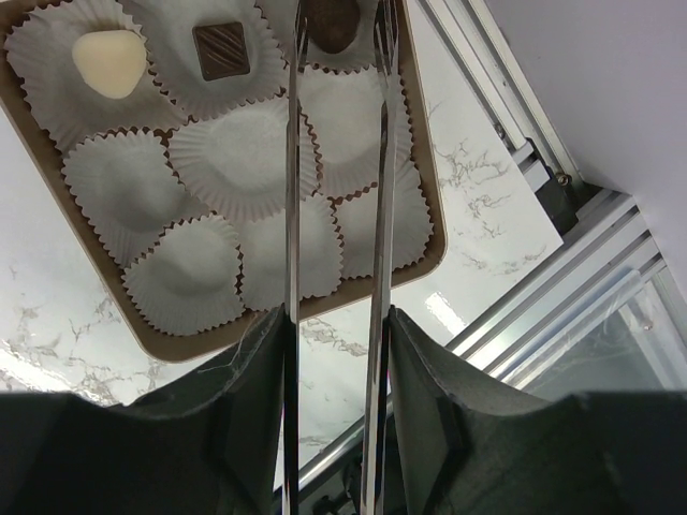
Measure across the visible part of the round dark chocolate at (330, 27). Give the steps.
Real size ≈ 2.7 cm
Edge pixels: (307, 27), (357, 27)
Apparent size = 357 - 307 = 50 px
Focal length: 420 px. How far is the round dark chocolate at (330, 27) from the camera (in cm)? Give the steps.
Distance = focal length * real size / apparent size = 420 * 2.7 / 50 = 22.7 cm
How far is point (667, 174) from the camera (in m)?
0.28
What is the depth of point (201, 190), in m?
0.23
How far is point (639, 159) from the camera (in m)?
0.29
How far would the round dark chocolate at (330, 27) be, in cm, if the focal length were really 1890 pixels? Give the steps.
Distance = focal length * real size / apparent size = 1890 * 2.7 / 50 = 102.1 cm
